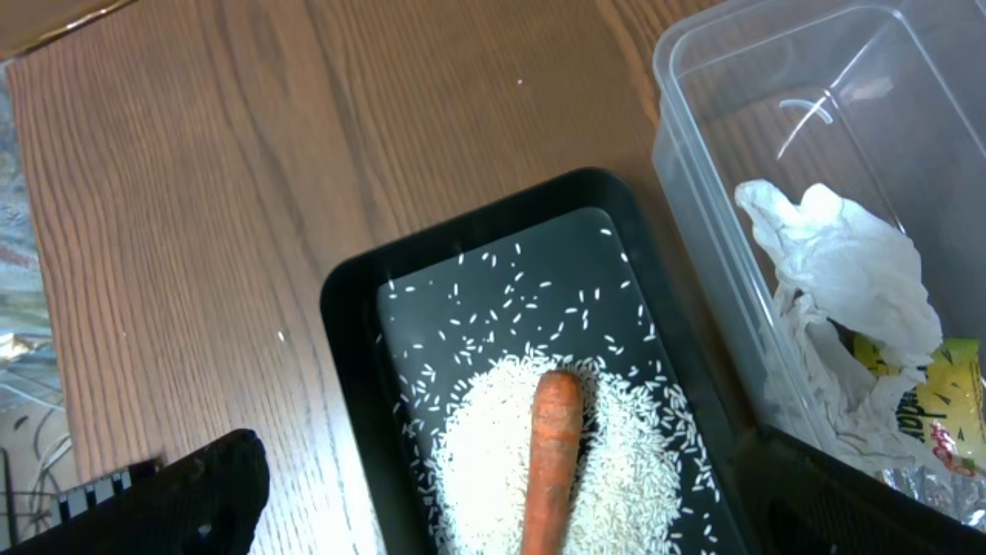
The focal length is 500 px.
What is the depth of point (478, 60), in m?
0.340
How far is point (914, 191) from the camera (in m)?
0.269
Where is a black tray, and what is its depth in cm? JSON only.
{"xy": [385, 318], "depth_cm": 31.8}
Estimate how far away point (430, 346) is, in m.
0.311
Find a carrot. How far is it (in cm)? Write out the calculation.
Location: (556, 413)
Edges: (530, 461), (576, 465)
Apparent span = √((576 - 530)² + (465 - 461)²) = 46 px
Actual span ≈ 2.5 cm
Depth = focal length · actual span / apparent span = 500 · 2.5 / 46 = 27.2 cm
